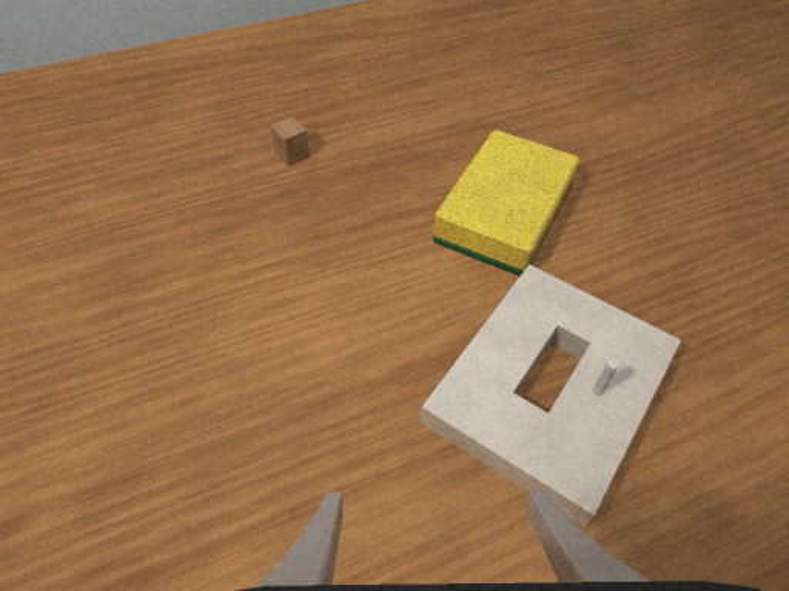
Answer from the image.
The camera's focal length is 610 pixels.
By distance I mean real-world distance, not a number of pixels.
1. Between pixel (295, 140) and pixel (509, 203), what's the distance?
6.8 inches
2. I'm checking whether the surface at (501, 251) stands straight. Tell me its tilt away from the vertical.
0°
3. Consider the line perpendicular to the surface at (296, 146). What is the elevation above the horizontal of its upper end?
0°
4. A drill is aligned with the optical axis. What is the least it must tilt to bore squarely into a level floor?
38°
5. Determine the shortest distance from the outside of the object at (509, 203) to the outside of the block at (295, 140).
4.9 inches
